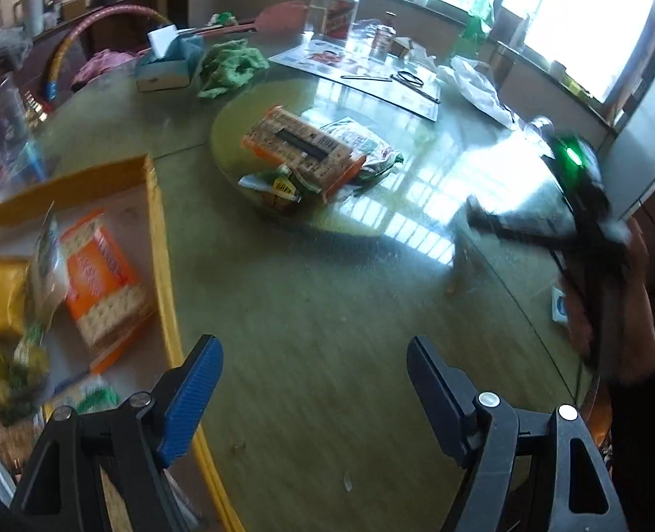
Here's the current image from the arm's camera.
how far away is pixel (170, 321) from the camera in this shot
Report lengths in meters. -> around 0.161 meters
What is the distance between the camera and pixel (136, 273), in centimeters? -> around 17.5 centimeters
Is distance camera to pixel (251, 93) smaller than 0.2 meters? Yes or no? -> no
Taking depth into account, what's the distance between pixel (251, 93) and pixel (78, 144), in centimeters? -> around 25.9 centimeters
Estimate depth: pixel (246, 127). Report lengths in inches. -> around 13.0 inches
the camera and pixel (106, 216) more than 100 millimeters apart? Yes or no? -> yes
